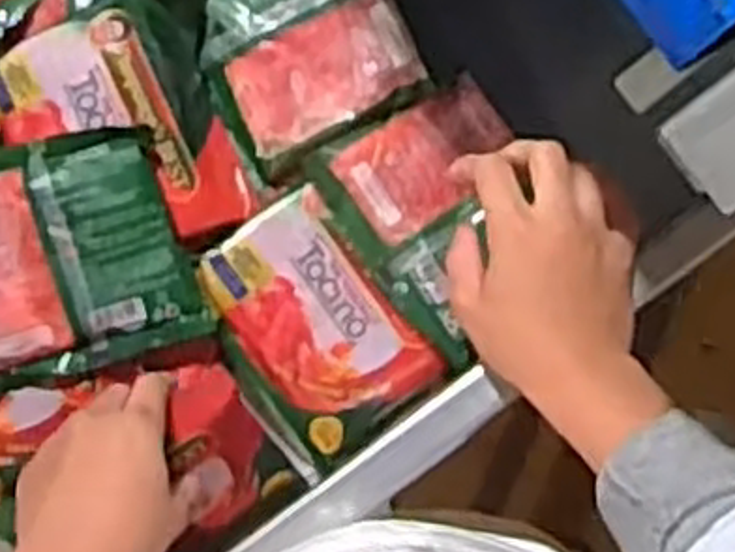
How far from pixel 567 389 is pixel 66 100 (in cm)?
34.2

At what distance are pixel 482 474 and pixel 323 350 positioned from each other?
2.475 ft

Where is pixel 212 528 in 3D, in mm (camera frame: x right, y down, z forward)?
(-89, 145, 731)

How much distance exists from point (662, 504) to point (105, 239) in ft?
1.16

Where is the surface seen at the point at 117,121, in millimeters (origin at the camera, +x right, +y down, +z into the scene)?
(-147, -91, 755)

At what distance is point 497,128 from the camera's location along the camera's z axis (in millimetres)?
782

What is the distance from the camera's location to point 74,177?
28.87 inches

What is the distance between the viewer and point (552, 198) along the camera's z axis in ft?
2.09

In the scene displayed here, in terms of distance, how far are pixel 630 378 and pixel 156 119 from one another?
1.056ft

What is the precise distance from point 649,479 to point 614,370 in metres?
0.08

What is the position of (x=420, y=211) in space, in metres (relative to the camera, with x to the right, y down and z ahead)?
(0.032, -0.038, 0.763)

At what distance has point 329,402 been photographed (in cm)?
76.1

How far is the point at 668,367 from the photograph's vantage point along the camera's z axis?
155.3cm

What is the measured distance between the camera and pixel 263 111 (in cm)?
77.6

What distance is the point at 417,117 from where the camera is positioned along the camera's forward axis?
778 millimetres

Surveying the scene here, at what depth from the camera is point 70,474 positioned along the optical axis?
23.90 inches

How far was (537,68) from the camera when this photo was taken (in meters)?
0.83

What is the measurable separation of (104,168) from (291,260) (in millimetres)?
120
